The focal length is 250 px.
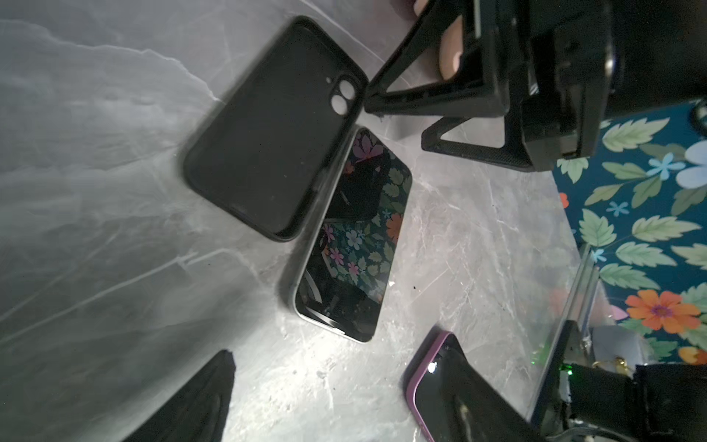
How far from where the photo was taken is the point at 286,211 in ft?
0.536

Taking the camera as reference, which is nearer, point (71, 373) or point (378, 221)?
point (71, 373)

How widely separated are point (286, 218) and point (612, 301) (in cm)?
73.3

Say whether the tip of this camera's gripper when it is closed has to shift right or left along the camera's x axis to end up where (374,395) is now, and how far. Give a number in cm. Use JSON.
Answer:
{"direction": "right", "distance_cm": 2.6}

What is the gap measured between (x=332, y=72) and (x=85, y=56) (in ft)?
0.483

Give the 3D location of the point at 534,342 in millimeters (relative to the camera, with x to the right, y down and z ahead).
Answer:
(260, 147, 327)

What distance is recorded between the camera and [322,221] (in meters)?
0.171

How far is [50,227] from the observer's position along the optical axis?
10.5 centimetres

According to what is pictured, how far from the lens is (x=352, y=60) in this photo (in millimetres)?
213

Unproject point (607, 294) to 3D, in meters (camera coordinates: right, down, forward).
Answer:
(0.573, 0.140, 0.525)

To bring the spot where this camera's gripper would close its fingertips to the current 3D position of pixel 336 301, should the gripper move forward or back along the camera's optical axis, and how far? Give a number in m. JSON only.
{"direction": "forward", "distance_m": 0.071}

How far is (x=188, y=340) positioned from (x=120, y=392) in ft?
0.098

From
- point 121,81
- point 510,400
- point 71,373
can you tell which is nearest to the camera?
point 510,400

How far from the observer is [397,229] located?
0.679 feet

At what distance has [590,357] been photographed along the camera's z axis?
0.390 metres

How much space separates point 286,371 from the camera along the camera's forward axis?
5.88 inches

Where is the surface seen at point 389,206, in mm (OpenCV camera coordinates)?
(41, -14, 205)

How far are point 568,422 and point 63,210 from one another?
0.500 metres

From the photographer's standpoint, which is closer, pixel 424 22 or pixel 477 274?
pixel 424 22

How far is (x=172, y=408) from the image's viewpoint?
66mm

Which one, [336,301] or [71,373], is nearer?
[71,373]

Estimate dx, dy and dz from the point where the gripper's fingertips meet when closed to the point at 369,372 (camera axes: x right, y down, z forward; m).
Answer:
(0.023, 0.052, 0.088)

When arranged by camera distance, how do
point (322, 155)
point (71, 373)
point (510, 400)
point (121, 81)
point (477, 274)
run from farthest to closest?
1. point (477, 274)
2. point (322, 155)
3. point (121, 81)
4. point (71, 373)
5. point (510, 400)

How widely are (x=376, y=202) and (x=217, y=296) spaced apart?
0.127 meters

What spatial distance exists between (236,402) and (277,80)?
0.189 m

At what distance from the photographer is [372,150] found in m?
0.205

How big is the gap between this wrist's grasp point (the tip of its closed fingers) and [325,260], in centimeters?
7.8
